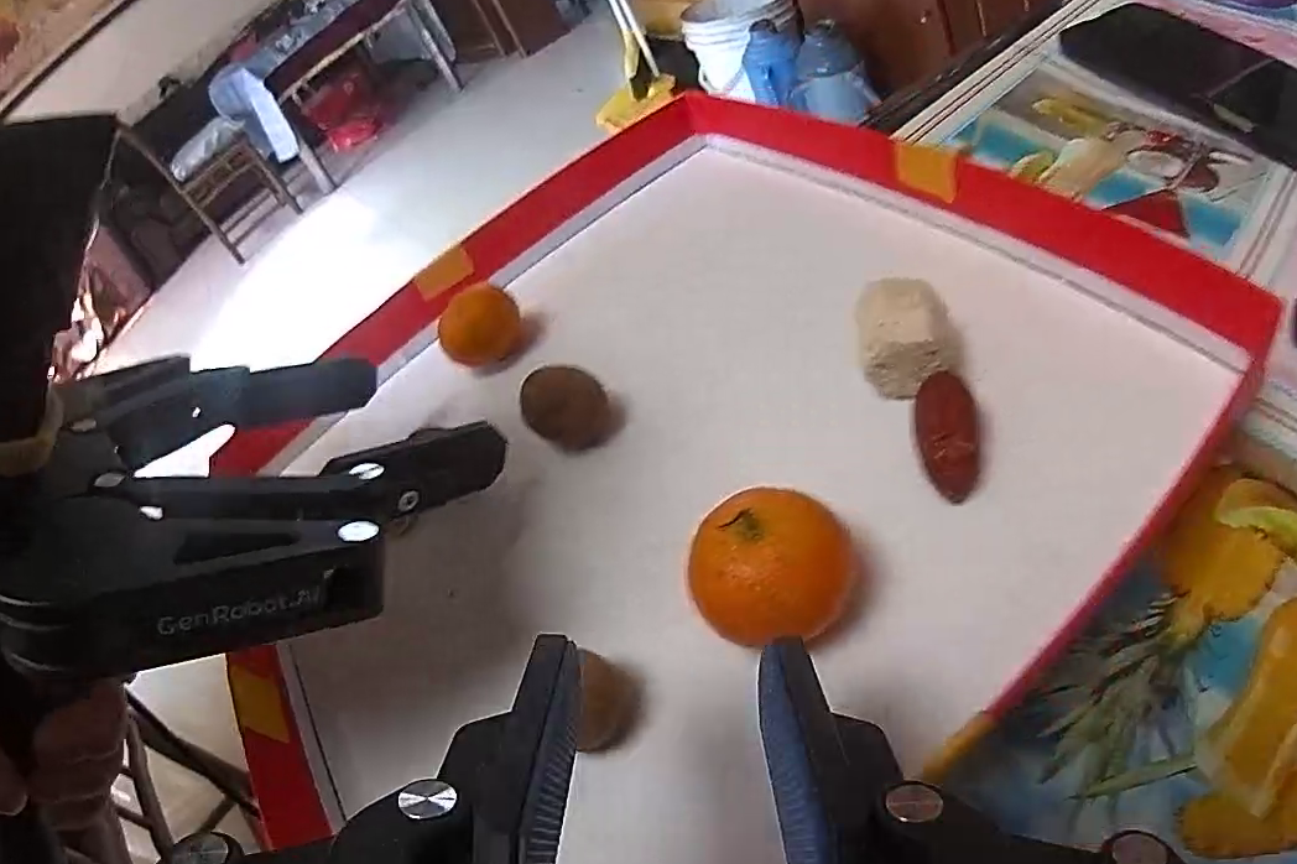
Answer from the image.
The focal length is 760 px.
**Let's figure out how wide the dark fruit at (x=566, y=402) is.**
About 2.6 centimetres.

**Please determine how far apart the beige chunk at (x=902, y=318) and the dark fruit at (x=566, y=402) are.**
approx 9.5 centimetres

